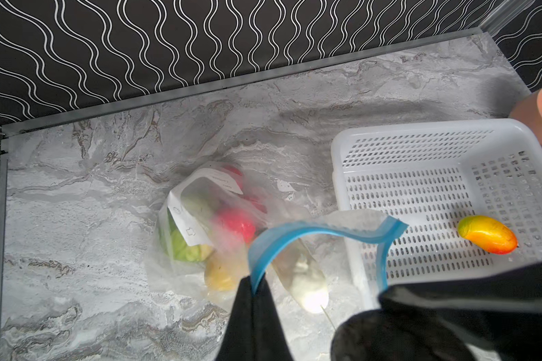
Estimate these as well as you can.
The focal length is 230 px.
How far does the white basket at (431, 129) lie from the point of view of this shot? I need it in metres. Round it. about 0.37 metres
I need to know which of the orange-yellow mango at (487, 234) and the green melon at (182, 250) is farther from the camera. the orange-yellow mango
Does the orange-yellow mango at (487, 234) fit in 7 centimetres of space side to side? yes
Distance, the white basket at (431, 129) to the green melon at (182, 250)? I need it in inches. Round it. about 17 inches
